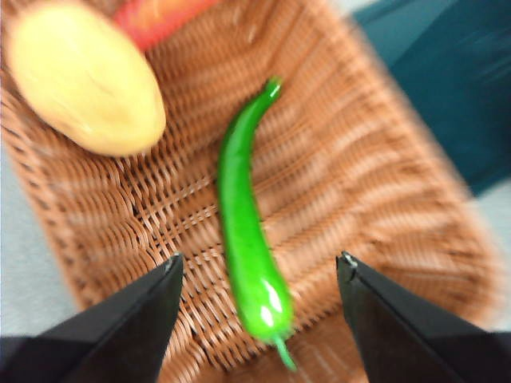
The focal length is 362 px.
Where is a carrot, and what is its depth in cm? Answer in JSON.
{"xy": [155, 13], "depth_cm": 23.1}
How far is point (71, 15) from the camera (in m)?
0.196
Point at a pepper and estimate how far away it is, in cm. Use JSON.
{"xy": [245, 232], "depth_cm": 21.3}
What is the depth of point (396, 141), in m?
0.208
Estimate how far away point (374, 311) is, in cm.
10.0
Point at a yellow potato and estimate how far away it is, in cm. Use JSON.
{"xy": [83, 80], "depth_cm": 18.8}
